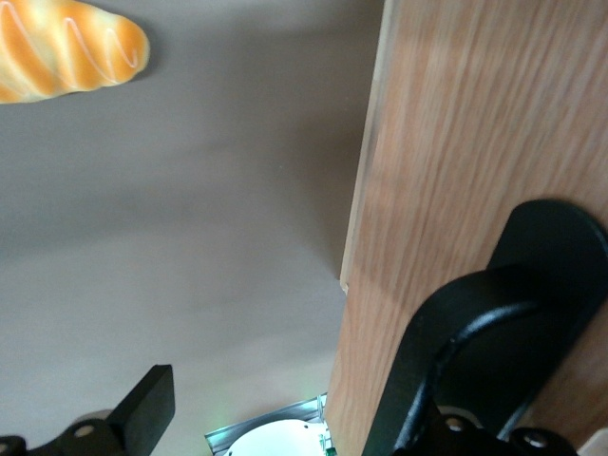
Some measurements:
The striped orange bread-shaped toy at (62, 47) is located 0.220 m from the end effector's fingertips.
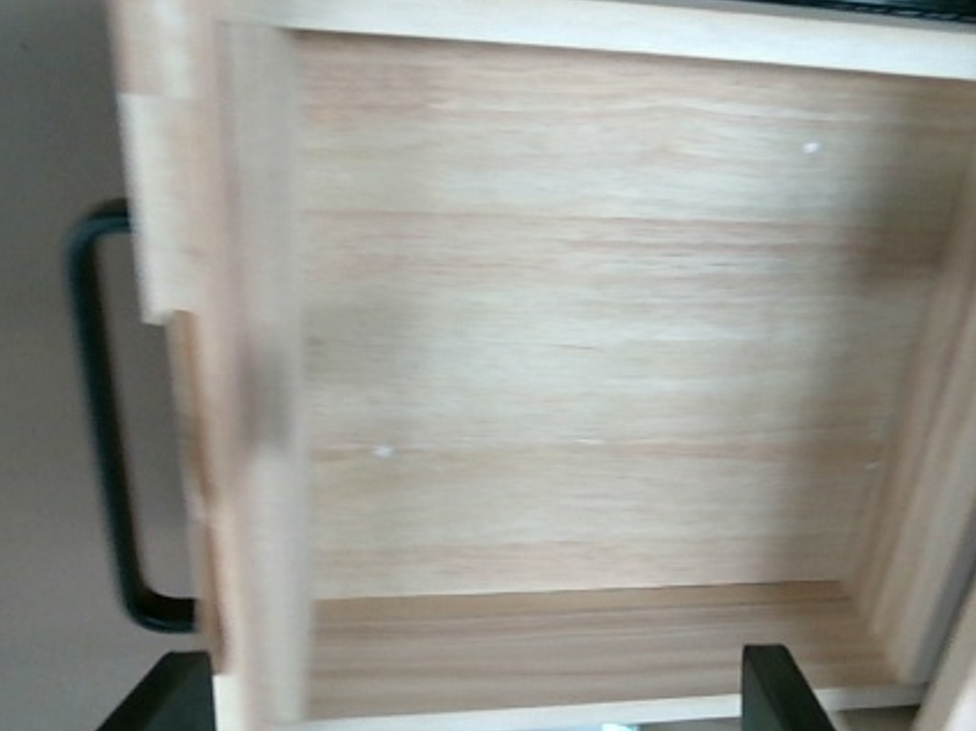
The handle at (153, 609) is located 0.217 m from the end effector's fingertips.
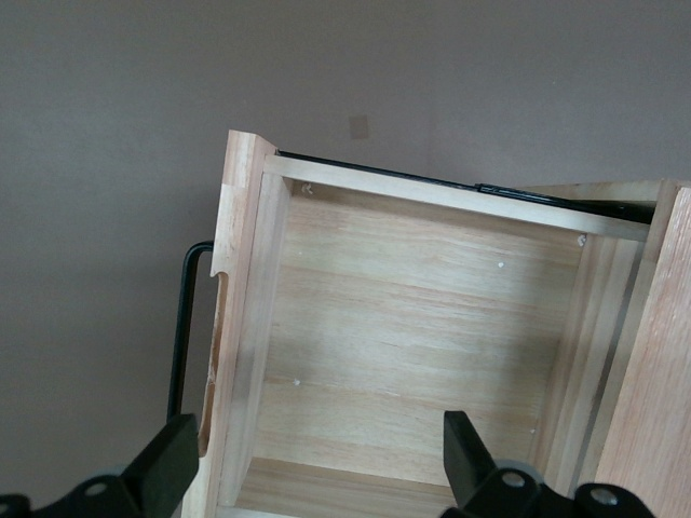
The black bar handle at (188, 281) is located 0.191 m from the end effector's fingertips.
